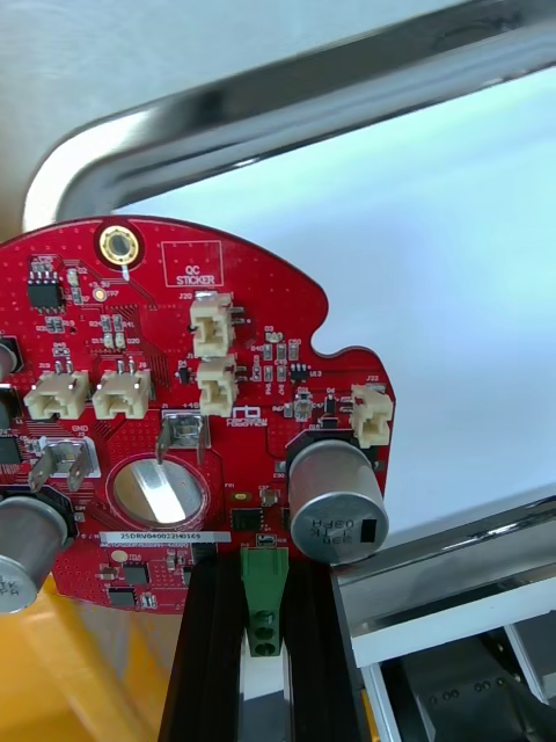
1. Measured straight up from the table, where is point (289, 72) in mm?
Its height is 30 mm.
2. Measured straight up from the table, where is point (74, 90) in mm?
It's 0 mm up.
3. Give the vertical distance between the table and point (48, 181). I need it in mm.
Its height is 30 mm.
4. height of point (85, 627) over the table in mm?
It's 64 mm up.
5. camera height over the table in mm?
The camera is at 183 mm.
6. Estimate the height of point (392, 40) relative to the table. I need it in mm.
It's 29 mm up.
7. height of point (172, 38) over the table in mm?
It's 0 mm up.
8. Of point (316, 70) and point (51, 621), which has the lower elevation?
It's point (316, 70).
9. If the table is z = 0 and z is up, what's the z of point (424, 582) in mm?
Its height is 21 mm.
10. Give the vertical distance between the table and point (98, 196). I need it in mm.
It's 16 mm up.
